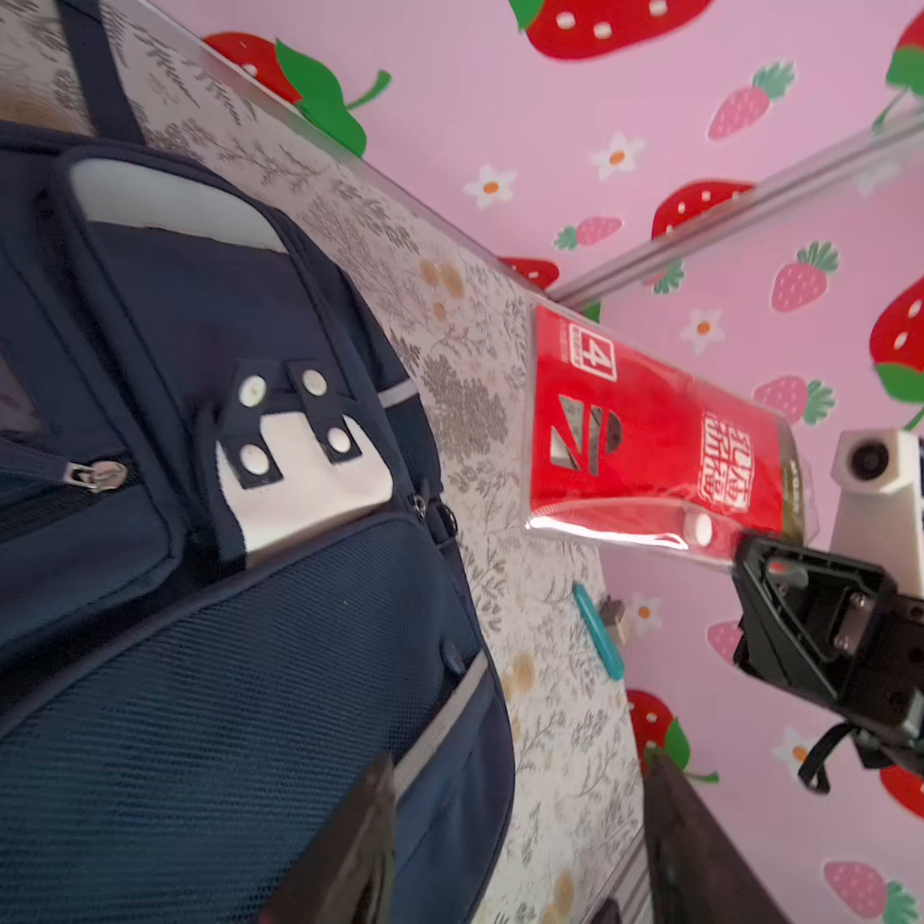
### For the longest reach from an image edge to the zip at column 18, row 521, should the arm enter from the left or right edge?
Right.

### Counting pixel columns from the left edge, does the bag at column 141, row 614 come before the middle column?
Yes.

